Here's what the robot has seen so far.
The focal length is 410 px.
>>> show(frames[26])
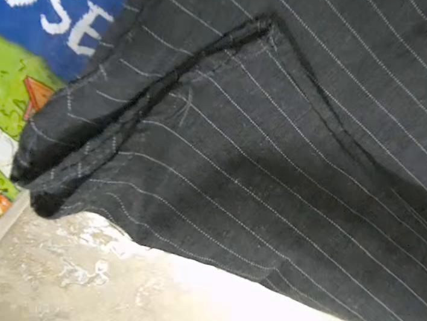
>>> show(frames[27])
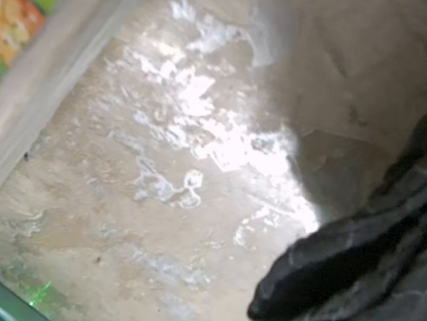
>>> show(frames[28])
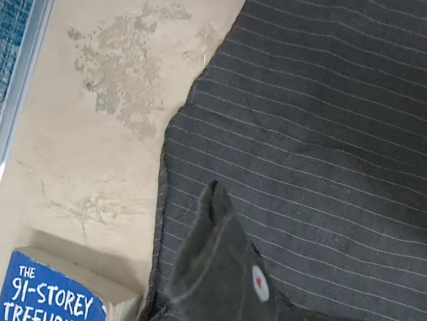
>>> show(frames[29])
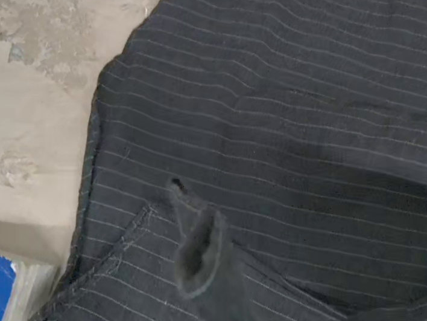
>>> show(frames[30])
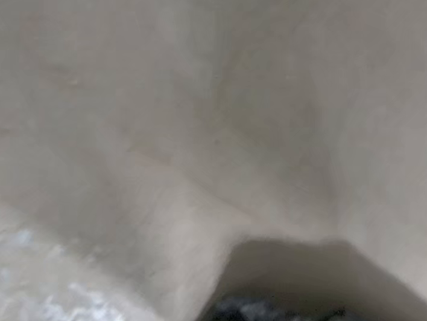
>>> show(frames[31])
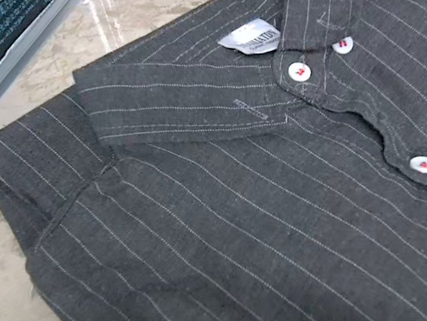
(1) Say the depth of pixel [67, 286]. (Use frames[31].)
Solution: 186 millimeters.
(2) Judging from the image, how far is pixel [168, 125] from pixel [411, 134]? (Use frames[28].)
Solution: 210 millimeters.
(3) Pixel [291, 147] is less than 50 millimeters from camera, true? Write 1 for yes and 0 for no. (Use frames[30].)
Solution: 0
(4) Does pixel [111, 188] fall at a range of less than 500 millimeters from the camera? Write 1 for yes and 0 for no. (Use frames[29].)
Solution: 1
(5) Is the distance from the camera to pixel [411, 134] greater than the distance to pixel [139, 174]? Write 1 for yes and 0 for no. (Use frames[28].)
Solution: 0
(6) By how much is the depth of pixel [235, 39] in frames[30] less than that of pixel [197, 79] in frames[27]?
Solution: 29 millimeters.
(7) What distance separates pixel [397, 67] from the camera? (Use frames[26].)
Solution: 148 millimeters.
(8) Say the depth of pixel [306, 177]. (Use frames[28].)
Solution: 321 millimeters.
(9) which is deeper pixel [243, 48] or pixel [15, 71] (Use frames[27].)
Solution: Pixel [243, 48].
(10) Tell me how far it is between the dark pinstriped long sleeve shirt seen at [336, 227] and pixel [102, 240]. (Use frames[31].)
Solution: 106 millimeters.
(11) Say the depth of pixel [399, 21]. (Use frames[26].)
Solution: 142 millimeters.
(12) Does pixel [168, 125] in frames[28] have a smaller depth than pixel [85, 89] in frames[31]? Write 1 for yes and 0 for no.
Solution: 0
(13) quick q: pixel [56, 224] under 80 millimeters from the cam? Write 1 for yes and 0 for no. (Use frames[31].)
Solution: 0
